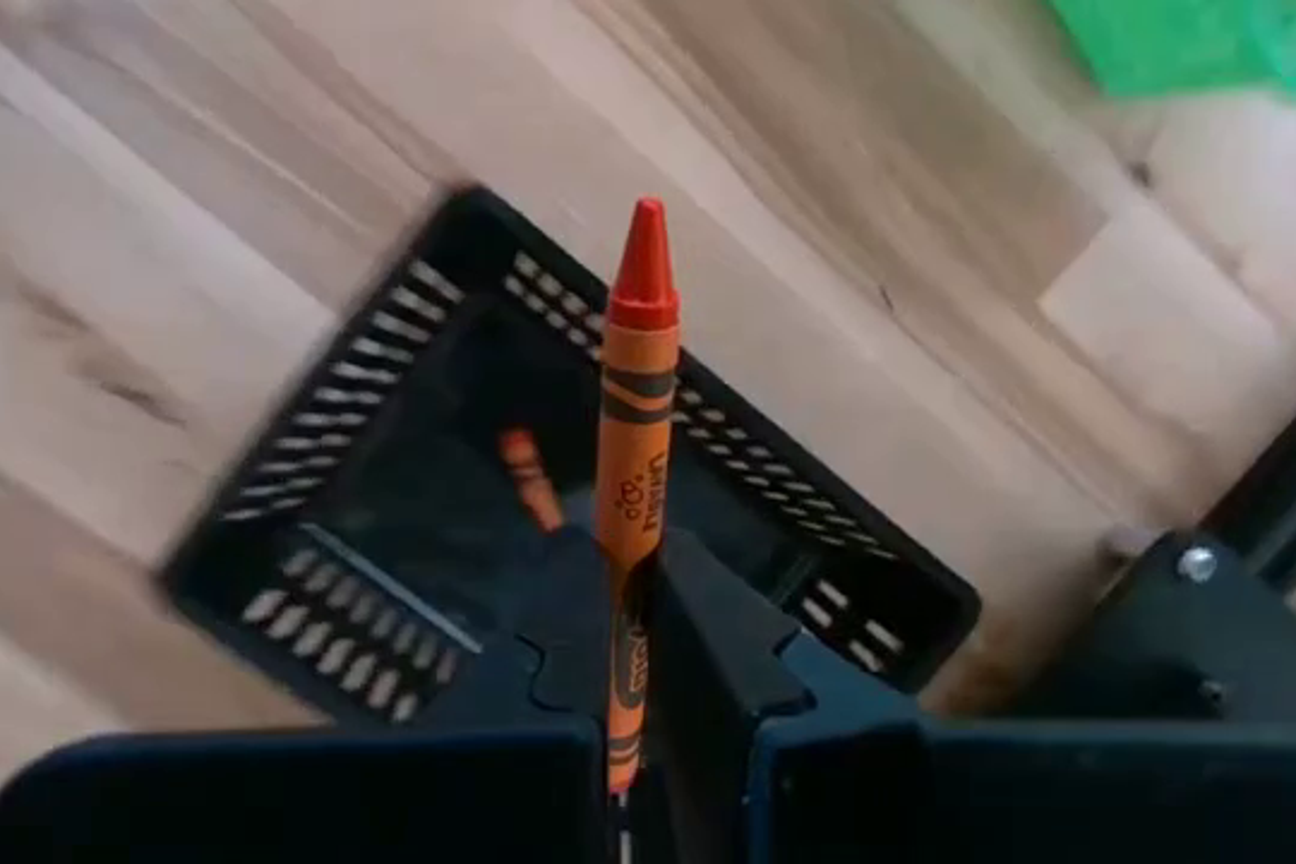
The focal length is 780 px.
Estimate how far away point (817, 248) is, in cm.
22.0
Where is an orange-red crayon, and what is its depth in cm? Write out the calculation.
Position in the image: (517, 445)
Edges: (510, 431), (553, 530)
Apparent size = √((553 − 510)² + (530 − 431)²) = 108 px
Actual size ≈ 3.1 cm
Distance = focal length × actual size / apparent size = 780 × 3.1 / 108 = 22.4 cm
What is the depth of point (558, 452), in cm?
22.1
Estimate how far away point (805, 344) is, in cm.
22.3
